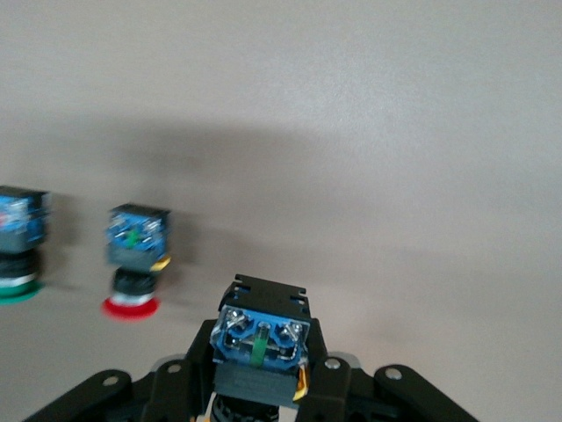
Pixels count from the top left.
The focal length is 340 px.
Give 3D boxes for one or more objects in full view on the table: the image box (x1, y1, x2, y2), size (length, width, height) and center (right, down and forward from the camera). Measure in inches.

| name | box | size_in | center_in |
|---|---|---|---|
| red round base | [101, 298, 160, 322] | [1.4, 0.4, 1.3] | [-4.3, 2.7, 10.0] |

